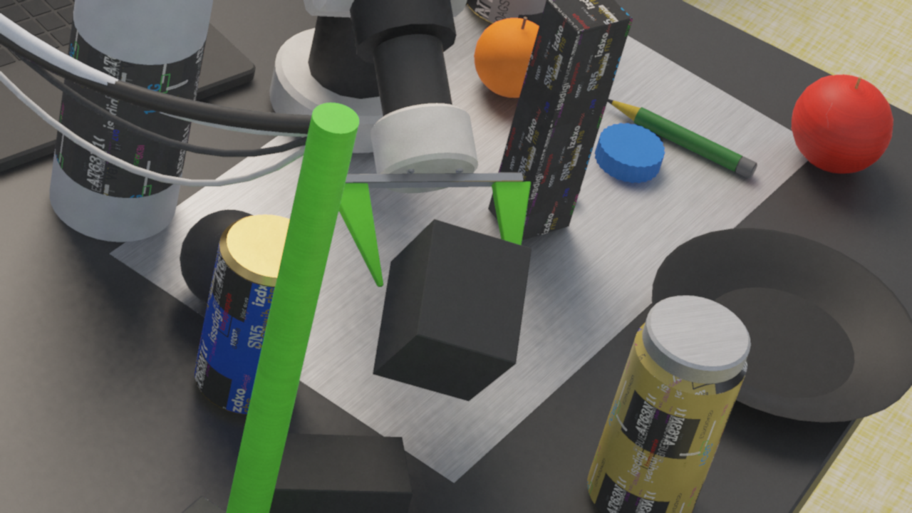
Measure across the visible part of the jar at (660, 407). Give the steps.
True size ~ 7.0 cm
Edges: (616, 392), (723, 429)
Apparent size = sqrt((723 - 616)**2 + (429 - 392)**2) = 113 px
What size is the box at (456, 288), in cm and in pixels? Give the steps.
True size ~ 11.0 cm
Edges: (440, 393), (466, 229)
Apparent size = sqrt((466 - 440)**2 + (393 - 229)**2) = 166 px
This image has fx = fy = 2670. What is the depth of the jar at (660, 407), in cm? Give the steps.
Depth = focal length * true size / apparent size = 2670 * 7.0 / 113 = 165.4 cm
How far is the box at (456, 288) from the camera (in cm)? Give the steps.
Depth = focal length * true size / apparent size = 2670 * 11.0 / 166 = 176.9 cm
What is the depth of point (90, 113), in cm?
175.5
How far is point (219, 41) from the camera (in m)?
1.989
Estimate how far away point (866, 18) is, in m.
3.634
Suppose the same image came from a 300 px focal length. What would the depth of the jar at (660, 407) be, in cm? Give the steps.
Depth = focal length * true size / apparent size = 300 * 7.0 / 113 = 18.6 cm
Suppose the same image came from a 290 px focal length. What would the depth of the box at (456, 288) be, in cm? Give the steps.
Depth = focal length * true size / apparent size = 290 * 11.0 / 166 = 19.2 cm
